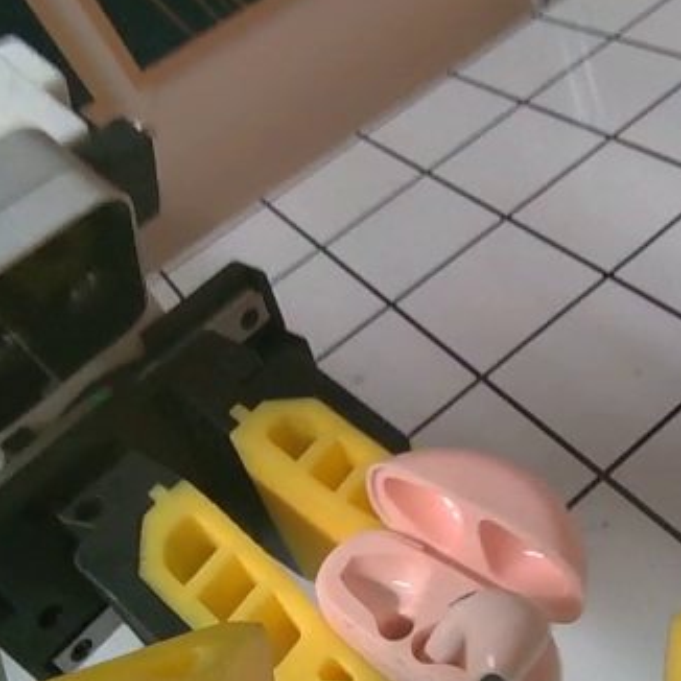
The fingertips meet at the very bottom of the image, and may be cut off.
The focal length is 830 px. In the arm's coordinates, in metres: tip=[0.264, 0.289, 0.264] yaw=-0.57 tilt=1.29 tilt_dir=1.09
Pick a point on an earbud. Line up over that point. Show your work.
Earbud: pixel (479, 644)
Going straight down, the gripper lands: below the image
Gap right in the image ≈ -0.007 m
Gap up in the image ≈ 0.018 m
Image right, in the arm's axes = (cos(yaw), sin(yaw)) = (cos(-0.57), sin(-0.57)) = (0.842, -0.540)
Image up, in the arm's axes = (-sin(yaw), cos(yaw)) = (0.540, 0.842)
Move = gap right × image right + gap up × image up = -0.007 × (0.842, -0.540) + 0.018 × (0.540, 0.842) = (0.004, 0.019) m
Target = tip + move = (0.264, 0.289) + (0.004, 0.019) = (0.268, 0.308) m
Length of the move = √(0.004² + 0.019²) = 0.019 m
Lined up before the move (within 0.02 m)? 0.019 < 0.02, so yes
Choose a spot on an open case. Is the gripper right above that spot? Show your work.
Open case: pixel (441, 602)
Going straight down, the gripper lands: below the image
Gap right in the image ≈ -0.017 m
Gap up in the image ≈ 0.033 m
Image right, in the arm's axes = (cos(yaw), sin(yaw)) = (cos(-0.57), sin(-0.57)) = (0.842, -0.540)
Image up, in the arm's axes = (-sin(yaw), cos(yaw)) = (0.540, 0.842)
Move = gap right × image right + gap up × image up = -0.017 × (0.842, -0.540) + 0.033 × (0.540, 0.842) = (0.004, 0.037) m
Target = tip + move = (0.264, 0.289) + (0.004, 0.037) = (0.268, 0.326) m
Length of the move = √(0.004² + 0.037²) = 0.037 m
Lined up (within 0.02 m)? 0.037 ≥ 0.02, so no
